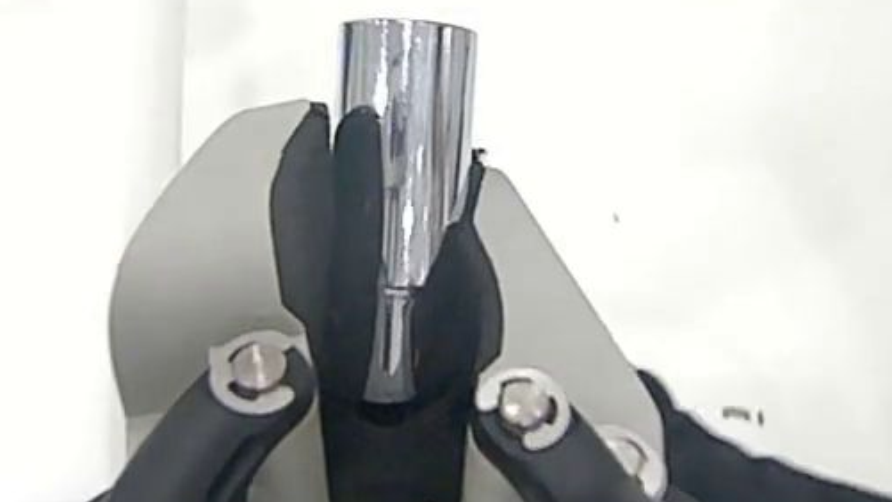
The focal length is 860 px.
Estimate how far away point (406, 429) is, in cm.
10.5
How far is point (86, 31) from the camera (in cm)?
35.2
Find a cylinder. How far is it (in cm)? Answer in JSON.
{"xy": [408, 77], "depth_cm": 11.1}
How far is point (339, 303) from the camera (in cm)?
10.8
